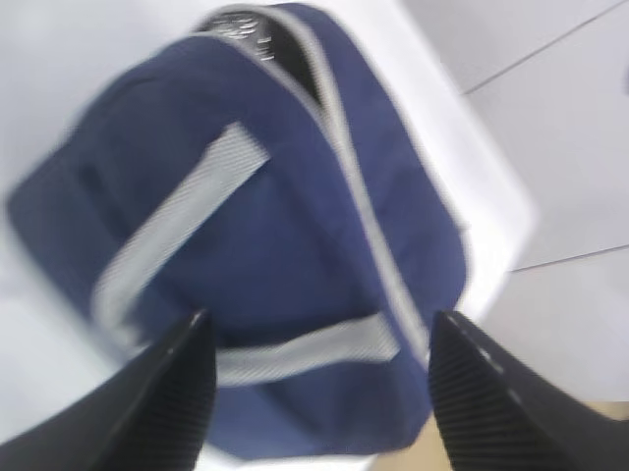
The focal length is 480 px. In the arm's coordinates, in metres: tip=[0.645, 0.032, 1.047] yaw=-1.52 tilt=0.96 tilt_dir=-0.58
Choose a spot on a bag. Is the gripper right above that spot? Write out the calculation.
Bag: pixel (243, 182)
Where the gripper would land: (54, 375)
Gap right in the picture ≈ 0.005 m
Gap up in the picture ≈ 0.065 m
Picture right, in the arm's axes = (cos(yaw), sin(yaw)) = (cos(-1.52), sin(-1.52)) = (0.051, -0.999)
Picture up, in the arm's axes = (-sin(yaw), cos(yaw)) = (0.999, 0.051)
Move = gap right × picture right + gap up × picture up = 0.005 × (0.051, -0.999) + 0.065 × (0.999, 0.051) = (0.065, -0.002) m
New position = tip + move = (0.645, 0.032) + (0.065, -0.002) = (0.710, 0.030) m
Length of the move = √(0.065² + (-0.002)²) = 0.065 m
Lined up (within 0.02 m)? 0.065 ≥ 0.02, so no
